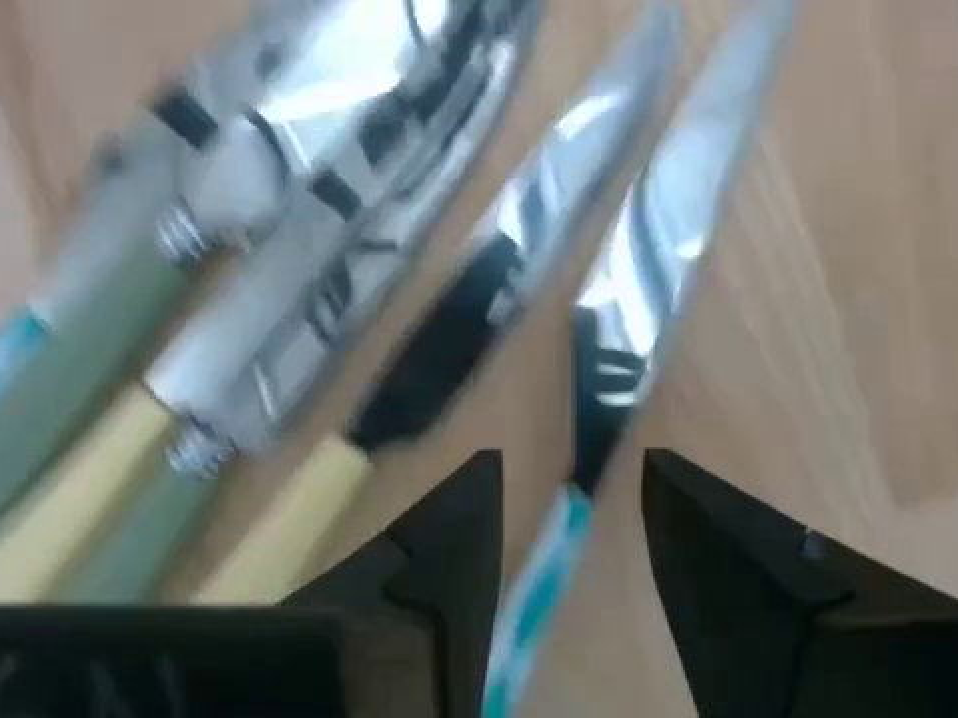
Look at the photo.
(1) How close are the fingertips to the pale green handle at (0, 451), distance-wise? Reply in plain English.
Solution: Around 11.0 centimetres, I'd say.
(2) Q: how far are the fingertips from the shiny blade at (525, 232)? Reply in plain English.
Solution: 4.6 centimetres from the fingertips.
(3) Could you work out the full three-part move from my fingertips to the striped handle at (537, 589)? Reply in plain English.
Solution: That's 0.5 centimetres to the left, 3.3 centimetres down and 1.0 centimetres forward.
